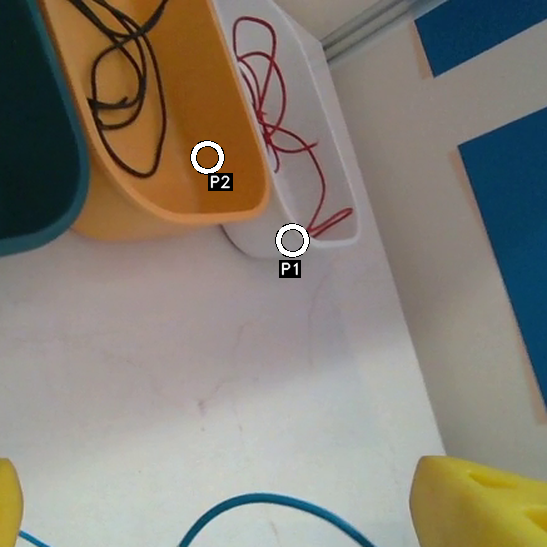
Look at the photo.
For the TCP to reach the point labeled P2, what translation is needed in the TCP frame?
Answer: Left: 0.004 metres / up: 0.009 metres / forward: 0.308 metres
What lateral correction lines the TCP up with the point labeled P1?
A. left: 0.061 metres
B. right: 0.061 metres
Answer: B. right: 0.061 metres
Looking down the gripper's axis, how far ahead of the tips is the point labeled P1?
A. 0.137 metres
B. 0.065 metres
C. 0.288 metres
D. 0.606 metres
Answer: C. 0.288 metres
